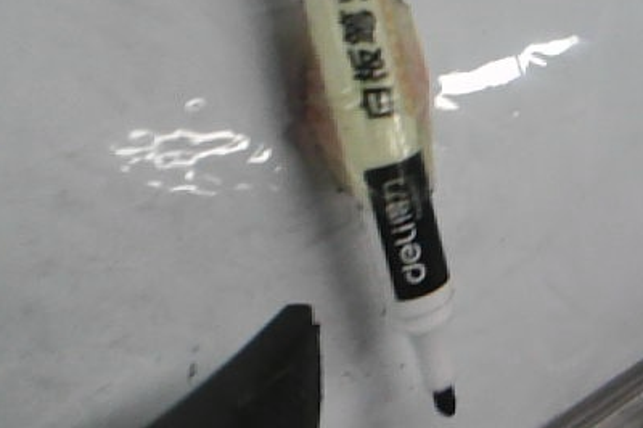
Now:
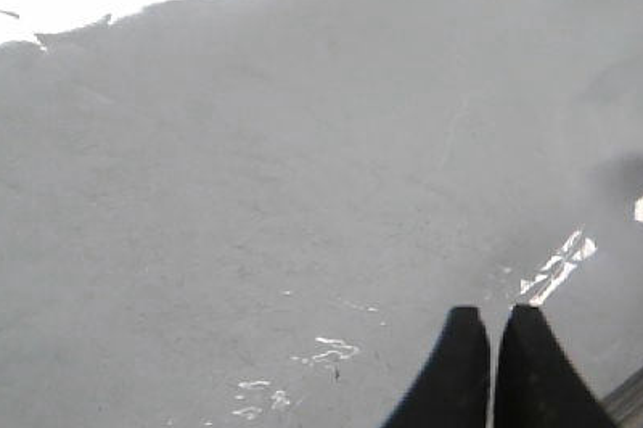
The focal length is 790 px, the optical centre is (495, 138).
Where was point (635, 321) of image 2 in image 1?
[617, 315]
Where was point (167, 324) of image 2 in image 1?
out of view
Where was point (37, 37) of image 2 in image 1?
out of view
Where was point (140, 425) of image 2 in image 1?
out of view
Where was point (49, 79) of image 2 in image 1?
out of view
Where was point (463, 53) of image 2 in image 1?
out of view
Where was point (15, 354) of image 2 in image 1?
out of view
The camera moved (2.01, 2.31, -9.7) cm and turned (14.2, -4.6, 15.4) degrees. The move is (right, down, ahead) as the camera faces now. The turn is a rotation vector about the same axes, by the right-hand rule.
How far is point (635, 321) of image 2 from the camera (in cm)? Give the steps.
Same point in image 1: (617, 315)
Lens distortion: small
With the camera's turn undone = (617, 315) rotated by (-14.2, 4.6, -15.4) degrees = (772, 487)
Disparity in y = 487 − 321 = 166 px
Pixels from centre = 487 − 138 = 349 px
Depth = (focal length × move down − pixels from centre × move ahead) ÷ disparity = (790 × 2.31 − 349 × (-9.7)) ÷ 166 = (1824.9 − (-3385.3)) ÷ 166 = 5210.2 ÷ 166 = 31.4 cm
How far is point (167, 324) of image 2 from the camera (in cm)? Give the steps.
Same point in image 1: out of view, so can't triangulate
Depth by eye ≈ 22.7 cm
